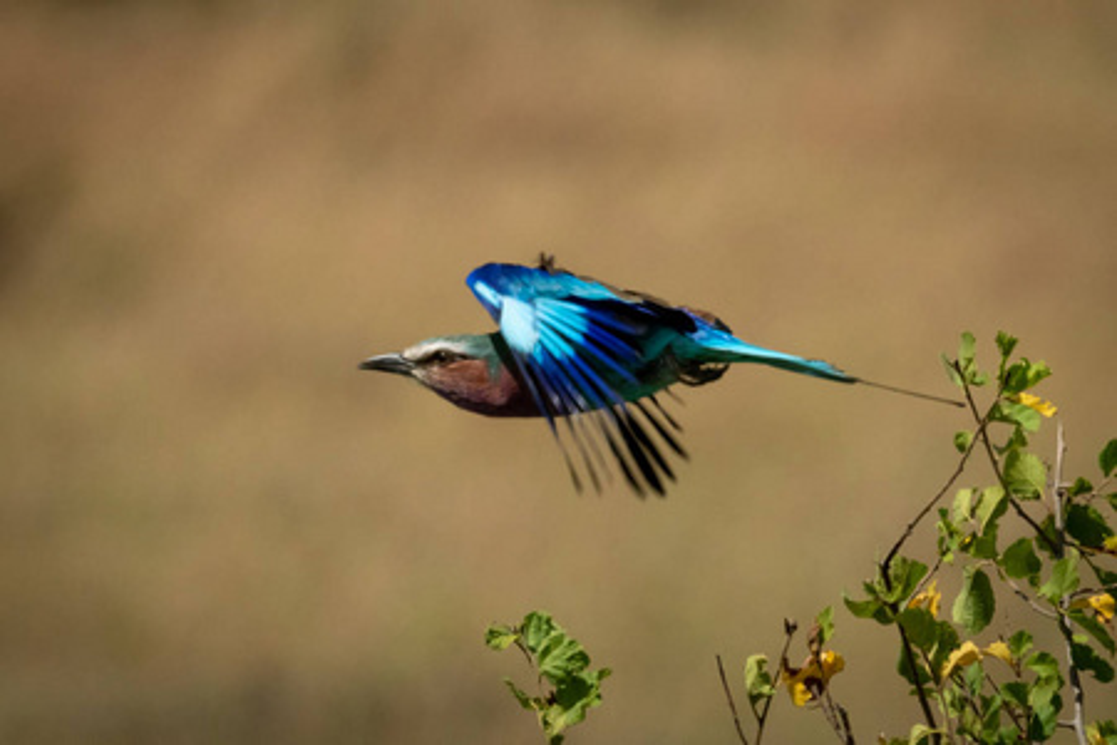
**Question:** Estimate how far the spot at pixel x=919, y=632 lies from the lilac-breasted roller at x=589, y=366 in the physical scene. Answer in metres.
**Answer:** 0.25 m

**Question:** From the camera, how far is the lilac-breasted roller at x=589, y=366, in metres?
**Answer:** 1.26 m

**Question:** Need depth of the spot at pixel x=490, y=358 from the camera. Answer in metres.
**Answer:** 1.29 m

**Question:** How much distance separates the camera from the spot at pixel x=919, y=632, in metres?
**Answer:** 1.19 m

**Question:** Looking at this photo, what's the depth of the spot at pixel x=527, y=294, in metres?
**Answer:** 1.31 m

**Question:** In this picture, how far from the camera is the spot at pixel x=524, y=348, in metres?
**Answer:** 1.26 m

